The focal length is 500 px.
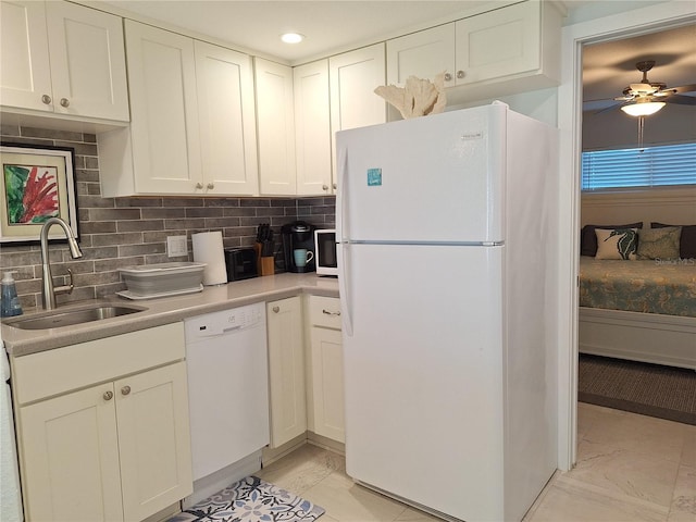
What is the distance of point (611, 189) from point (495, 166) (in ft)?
15.8

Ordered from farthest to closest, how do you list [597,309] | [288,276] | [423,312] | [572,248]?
[597,309] → [288,276] → [572,248] → [423,312]

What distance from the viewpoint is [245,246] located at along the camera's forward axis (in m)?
3.18

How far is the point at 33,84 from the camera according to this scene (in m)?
1.95

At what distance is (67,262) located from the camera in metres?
2.36

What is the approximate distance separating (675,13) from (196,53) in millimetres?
2186

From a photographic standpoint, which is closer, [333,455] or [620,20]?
[620,20]

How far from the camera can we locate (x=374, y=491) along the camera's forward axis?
2.36 meters

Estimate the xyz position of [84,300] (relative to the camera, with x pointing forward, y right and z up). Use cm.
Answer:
(240, -127, -19)

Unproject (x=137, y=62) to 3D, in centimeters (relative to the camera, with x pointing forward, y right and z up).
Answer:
(229, -97, 91)

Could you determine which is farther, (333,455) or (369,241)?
(333,455)

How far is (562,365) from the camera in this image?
246 cm

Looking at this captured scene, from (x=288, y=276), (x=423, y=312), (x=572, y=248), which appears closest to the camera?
(x=423, y=312)

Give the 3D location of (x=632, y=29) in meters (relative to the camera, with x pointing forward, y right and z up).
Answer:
(2.19, 1.26, 1.02)

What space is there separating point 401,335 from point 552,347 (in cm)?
82

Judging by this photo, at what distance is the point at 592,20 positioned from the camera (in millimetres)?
2266

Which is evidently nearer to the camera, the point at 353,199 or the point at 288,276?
the point at 353,199

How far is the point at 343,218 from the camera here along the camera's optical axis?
2.21m

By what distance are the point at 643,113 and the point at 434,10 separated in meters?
2.79

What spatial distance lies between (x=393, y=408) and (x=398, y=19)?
1.85 metres

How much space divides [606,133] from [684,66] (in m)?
1.74

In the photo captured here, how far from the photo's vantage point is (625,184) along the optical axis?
578 cm

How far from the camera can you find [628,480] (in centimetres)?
237
